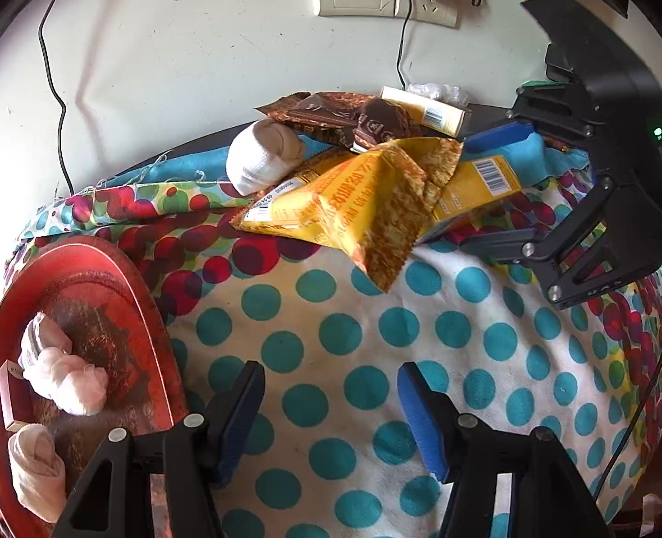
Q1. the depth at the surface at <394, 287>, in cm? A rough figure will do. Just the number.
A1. 17

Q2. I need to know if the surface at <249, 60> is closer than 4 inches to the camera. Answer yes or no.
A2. no

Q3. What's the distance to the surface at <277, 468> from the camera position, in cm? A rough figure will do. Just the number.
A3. 12

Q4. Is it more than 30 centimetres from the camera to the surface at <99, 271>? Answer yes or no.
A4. no

